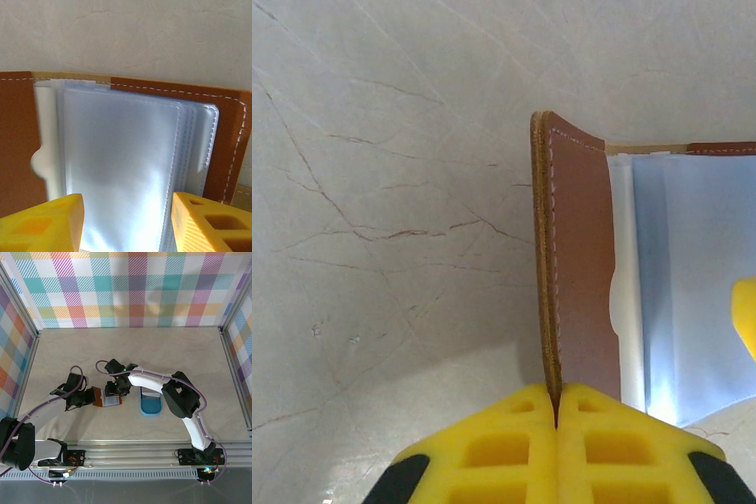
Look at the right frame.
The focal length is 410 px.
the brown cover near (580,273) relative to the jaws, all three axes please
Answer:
It's 7 millimeters to the right, 16 millimeters up and 35 millimeters forward.
